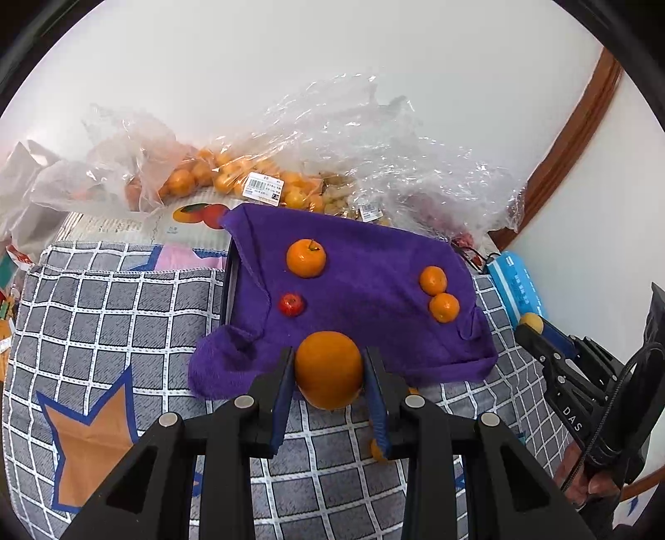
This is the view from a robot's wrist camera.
Q1. gripper aperture needed for the small red fruit?
A1. Just about 0.024m.

Q2. what's the real distance the checked cloth seen at column 125, row 332 to the small red fruit seen at column 291, row 303
A2. Roughly 0.172m in a straight line.

Q3. If you stretched a string from the purple towel seen at column 366, row 298 straight to the dark tray seen at column 227, row 286, how long would it be?
A3. Looks like 0.159m.

Q4. Could you estimate how far the dark tray is from the camera?
A4. Estimated at 0.228m.

